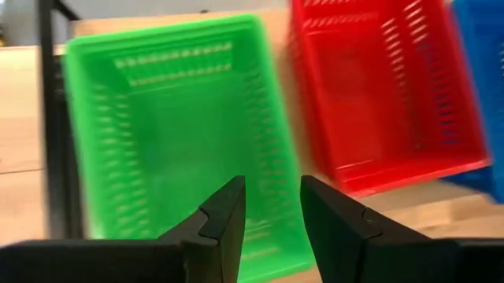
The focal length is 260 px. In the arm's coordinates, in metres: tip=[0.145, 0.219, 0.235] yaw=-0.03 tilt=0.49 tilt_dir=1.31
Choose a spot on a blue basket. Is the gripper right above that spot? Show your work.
Blue basket: at (478, 12)
Spot straight below the gripper: (251, 182)
Error right in the image ≈ 0.177 m
Error up in the image ≈ 0.134 m
Image right, in the arm's axes = (cos(yaw), sin(yaw)) = (cos(-0.03), sin(-0.03)) = (1.000, -0.030)
Image up, in the arm's axes = (-sin(yaw), cos(yaw)) = (0.030, 1.000)
Move = error right * image right + error up * image up = 0.177 * (1.000, -0.030) + 0.134 * (0.030, 1.000) = (0.181, 0.129) m
Goal = tip + move = (0.145, 0.219) + (0.181, 0.129) = (0.326, 0.348) m
Length of the move = sqrt(0.181^2 + 0.129^2) = 0.222 m
Lined up (within 0.02 m)? 0.222 >= 0.02, so no
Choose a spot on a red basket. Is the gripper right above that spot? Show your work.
Red basket: at (394, 130)
Spot straight below the gripper: (251, 182)
Error right in the image ≈ 0.135 m
Error up in the image ≈ 0.048 m
Image right, in the arm's axes = (cos(yaw), sin(yaw)) = (cos(-0.03), sin(-0.03)) = (1.000, -0.030)
Image up, in the arm's axes = (-sin(yaw), cos(yaw)) = (0.030, 1.000)
Move = error right * image right + error up * image up = 0.135 * (1.000, -0.030) + 0.048 * (0.030, 1.000) = (0.136, 0.044) m
Goal = tip + move = (0.145, 0.219) + (0.136, 0.044) = (0.281, 0.263) m
Length of the move = sqrt(0.136^2 + 0.044^2) = 0.143 m
Lined up (within 0.02 m)? 0.143 >= 0.02, so no
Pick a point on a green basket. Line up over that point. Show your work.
Green basket: at (179, 119)
Spot straight below the gripper: (251, 182)
Error right in the image ≈ -0.060 m
Error up in the image ≈ 0.052 m
Image right, in the arm's axes = (cos(yaw), sin(yaw)) = (cos(-0.03), sin(-0.03)) = (1.000, -0.030)
Image up, in the arm's axes = (-sin(yaw), cos(yaw)) = (0.030, 1.000)
Move = error right * image right + error up * image up = -0.060 * (1.000, -0.030) + 0.052 * (0.030, 1.000) = (-0.058, 0.054) m
Goal = tip + move = (0.145, 0.219) + (-0.058, 0.054) = (0.087, 0.273) m
Length of the move = sqrt((-0.058)^2 + 0.054^2) = 0.079 m
Already lined up (within 0.02 m)? 0.079 >= 0.02, so no
